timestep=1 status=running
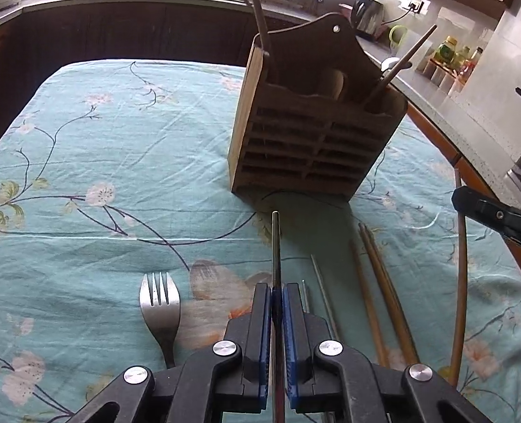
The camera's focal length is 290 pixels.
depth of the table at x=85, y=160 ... 29.1 centimetres
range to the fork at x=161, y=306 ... 20.2 centimetres
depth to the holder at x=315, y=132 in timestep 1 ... 27.2 centimetres
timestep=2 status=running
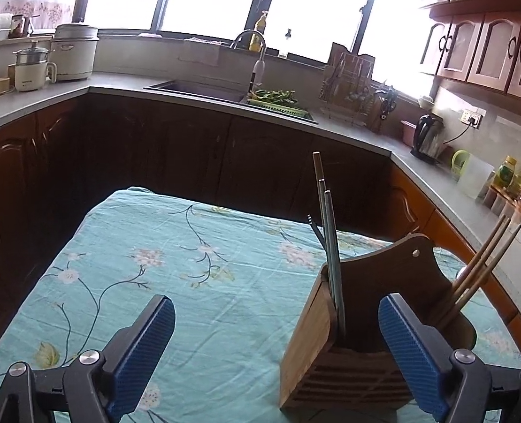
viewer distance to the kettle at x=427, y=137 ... 131.6 centimetres
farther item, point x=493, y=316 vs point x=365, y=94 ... Point x=365, y=94
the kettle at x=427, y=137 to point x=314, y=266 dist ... 124.6 centimetres
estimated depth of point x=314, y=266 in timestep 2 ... 46.3 centimetres
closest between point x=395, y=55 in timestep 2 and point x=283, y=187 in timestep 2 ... Point x=283, y=187 in timestep 2
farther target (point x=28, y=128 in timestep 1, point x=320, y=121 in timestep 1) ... Point x=28, y=128 in timestep 1
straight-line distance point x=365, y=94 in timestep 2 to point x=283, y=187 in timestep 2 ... 78.8 centimetres
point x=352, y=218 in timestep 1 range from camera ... 34.8 centimetres
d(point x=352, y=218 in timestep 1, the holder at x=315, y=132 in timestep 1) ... 12.8 centimetres
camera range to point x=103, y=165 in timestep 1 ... 29.3 centimetres
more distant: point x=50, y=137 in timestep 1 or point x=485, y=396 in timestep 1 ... Point x=50, y=137 in timestep 1
